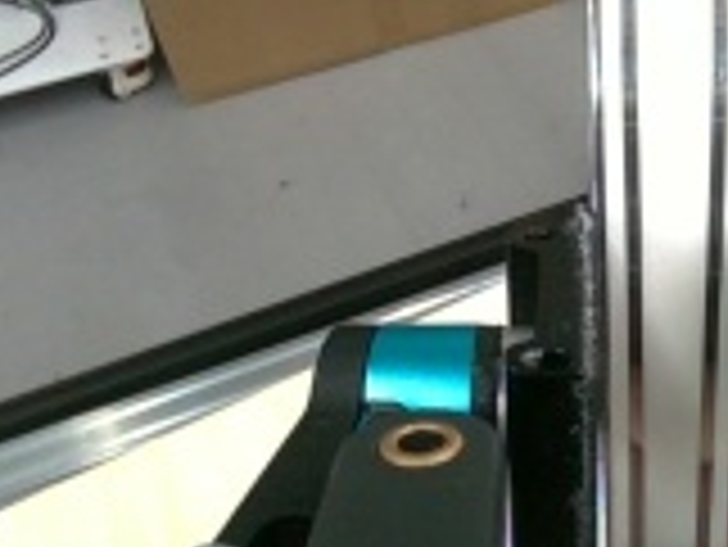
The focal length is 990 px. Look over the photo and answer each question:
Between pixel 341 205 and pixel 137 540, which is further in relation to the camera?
pixel 341 205

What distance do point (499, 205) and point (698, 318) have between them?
1416mm

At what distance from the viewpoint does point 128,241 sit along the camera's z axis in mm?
1589

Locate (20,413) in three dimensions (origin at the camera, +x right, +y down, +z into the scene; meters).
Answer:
(-0.429, 0.179, 1.387)

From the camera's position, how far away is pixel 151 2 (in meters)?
1.688

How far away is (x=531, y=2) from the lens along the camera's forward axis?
186.4 centimetres

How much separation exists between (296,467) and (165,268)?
1.475 metres

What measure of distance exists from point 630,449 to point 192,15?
5.639ft

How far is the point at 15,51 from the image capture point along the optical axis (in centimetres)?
188.6

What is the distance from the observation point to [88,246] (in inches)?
63.06

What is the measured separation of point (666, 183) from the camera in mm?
86

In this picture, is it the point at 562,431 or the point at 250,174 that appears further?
the point at 250,174

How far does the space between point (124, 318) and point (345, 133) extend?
0.473 m

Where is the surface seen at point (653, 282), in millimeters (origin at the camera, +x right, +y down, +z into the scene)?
(26, 1, 87)

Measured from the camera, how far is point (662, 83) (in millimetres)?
86

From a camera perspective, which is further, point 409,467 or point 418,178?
point 418,178

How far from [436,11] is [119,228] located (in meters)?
0.684

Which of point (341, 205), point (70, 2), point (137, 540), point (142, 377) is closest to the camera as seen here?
point (137, 540)

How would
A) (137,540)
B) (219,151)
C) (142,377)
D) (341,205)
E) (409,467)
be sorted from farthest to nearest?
1. (219,151)
2. (341,205)
3. (142,377)
4. (137,540)
5. (409,467)

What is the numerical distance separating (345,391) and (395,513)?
0.87 inches

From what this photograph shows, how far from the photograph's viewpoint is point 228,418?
47.2 cm

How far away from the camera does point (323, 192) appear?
1.589 metres

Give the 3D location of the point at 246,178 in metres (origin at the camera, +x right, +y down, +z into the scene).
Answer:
(-0.179, -0.154, 1.650)
